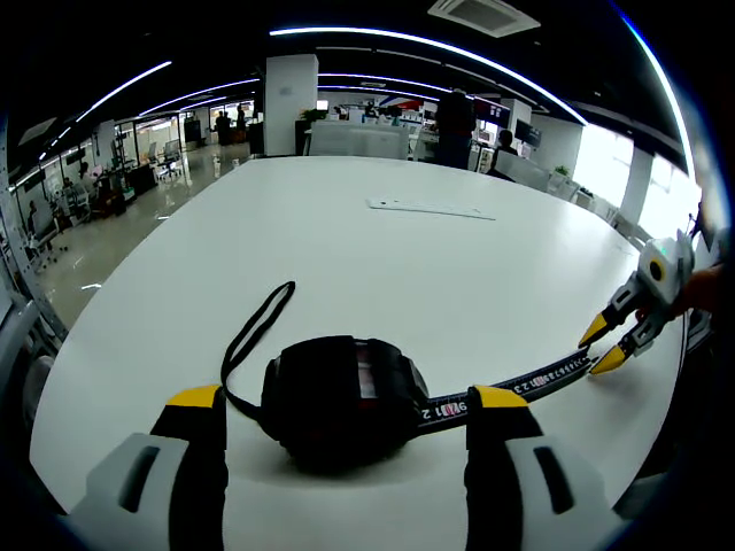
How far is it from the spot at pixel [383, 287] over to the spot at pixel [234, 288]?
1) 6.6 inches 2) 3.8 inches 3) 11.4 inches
1
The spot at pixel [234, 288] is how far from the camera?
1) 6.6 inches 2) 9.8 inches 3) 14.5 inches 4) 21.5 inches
2
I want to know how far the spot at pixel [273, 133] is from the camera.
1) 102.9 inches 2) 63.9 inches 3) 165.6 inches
3
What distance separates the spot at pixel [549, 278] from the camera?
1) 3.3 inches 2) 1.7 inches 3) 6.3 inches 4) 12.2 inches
4
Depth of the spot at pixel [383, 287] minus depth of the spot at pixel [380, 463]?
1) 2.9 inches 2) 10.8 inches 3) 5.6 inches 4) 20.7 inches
3
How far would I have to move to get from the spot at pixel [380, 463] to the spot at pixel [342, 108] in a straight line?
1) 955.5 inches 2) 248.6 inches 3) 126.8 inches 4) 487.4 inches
2
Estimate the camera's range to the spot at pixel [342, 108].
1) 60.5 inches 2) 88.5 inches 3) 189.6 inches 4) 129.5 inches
3
